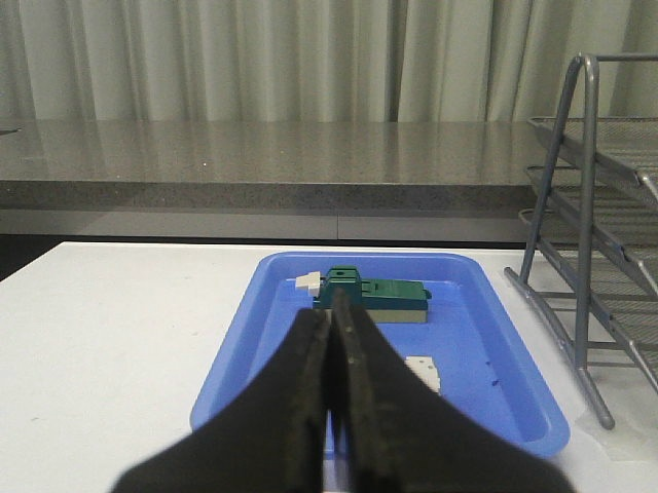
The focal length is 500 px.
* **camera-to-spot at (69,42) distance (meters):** 1.28
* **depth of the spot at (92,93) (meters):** 1.32
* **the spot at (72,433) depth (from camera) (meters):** 0.39
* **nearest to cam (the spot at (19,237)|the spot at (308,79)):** spot at (19,237)
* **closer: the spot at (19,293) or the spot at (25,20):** spot at (19,293)
